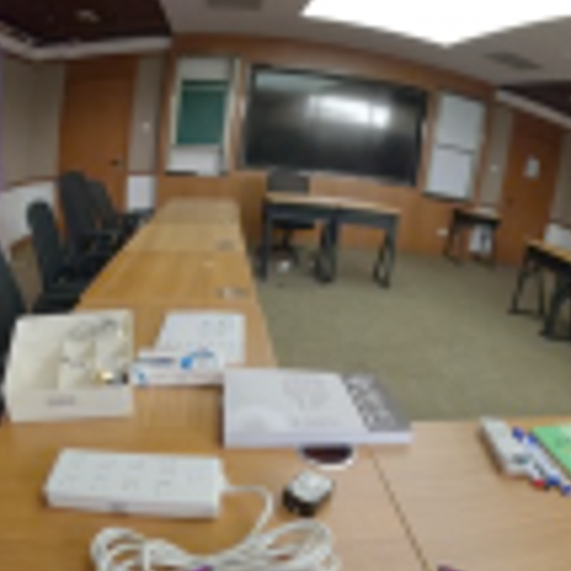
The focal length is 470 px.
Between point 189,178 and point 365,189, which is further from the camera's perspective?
point 365,189

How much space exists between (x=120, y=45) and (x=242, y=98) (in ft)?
5.728

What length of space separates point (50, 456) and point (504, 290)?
5.224 meters

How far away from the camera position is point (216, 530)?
47.1cm

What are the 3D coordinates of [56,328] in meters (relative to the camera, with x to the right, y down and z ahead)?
(-0.400, 0.053, 0.744)

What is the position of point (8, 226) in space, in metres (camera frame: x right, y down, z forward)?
(-3.077, -0.841, 4.518)

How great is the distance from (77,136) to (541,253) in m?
5.266

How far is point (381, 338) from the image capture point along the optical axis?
10.197ft

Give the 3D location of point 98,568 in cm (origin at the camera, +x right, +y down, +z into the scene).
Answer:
(-19.4, 26.3, 37.2)

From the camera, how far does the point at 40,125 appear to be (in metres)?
4.935

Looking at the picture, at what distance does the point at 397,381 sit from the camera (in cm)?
250.8

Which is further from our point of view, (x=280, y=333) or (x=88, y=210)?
(x=280, y=333)

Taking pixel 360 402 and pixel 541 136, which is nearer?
pixel 360 402

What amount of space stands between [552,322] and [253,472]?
12.658 ft

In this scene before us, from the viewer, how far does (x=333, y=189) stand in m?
5.811

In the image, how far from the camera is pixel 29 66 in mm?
4385

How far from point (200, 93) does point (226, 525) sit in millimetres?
5494

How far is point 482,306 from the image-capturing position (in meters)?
4.206

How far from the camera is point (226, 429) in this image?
2.080 ft

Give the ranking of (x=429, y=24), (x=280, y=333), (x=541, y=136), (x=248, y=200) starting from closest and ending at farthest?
(x=280, y=333) → (x=429, y=24) → (x=248, y=200) → (x=541, y=136)

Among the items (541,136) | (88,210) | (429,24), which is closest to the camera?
(88,210)

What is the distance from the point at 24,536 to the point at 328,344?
257.5 cm

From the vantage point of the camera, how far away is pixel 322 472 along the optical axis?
0.591 meters
